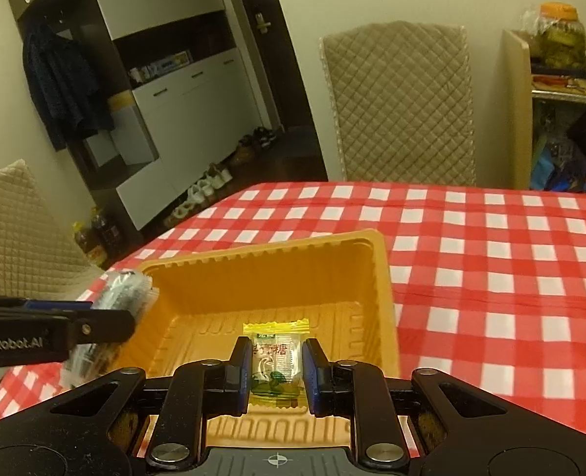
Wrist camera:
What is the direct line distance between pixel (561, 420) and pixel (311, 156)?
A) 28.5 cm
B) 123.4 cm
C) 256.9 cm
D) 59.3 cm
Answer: C) 256.9 cm
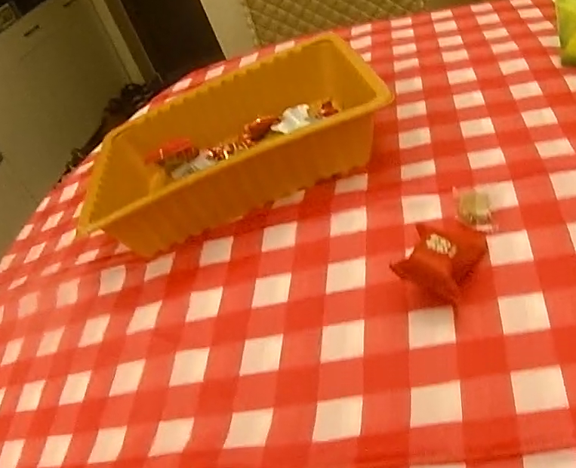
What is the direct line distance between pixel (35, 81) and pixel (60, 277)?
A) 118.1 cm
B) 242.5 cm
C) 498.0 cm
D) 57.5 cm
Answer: B) 242.5 cm
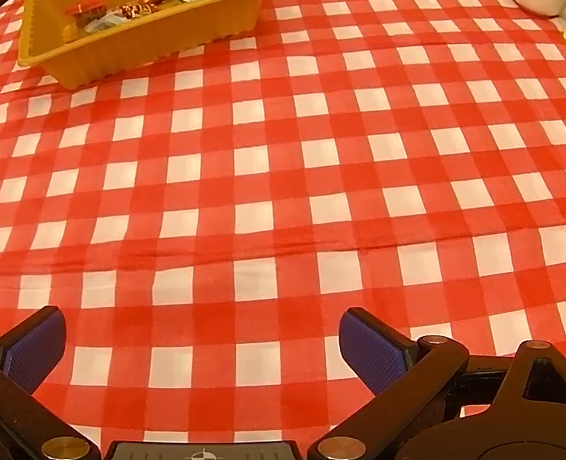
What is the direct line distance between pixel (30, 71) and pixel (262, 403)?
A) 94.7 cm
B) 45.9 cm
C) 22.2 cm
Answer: B) 45.9 cm
